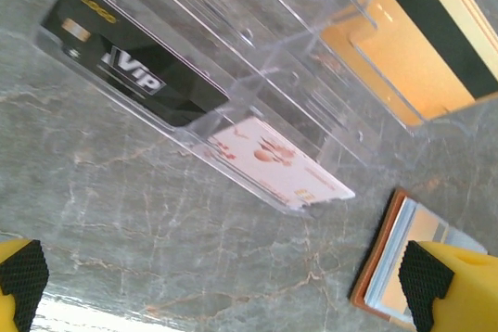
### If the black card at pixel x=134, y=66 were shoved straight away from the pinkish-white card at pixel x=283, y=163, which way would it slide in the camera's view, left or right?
left

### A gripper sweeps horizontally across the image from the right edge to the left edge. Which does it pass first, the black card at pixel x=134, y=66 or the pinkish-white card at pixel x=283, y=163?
the pinkish-white card

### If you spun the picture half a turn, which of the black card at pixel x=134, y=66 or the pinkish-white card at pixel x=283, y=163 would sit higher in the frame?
the pinkish-white card

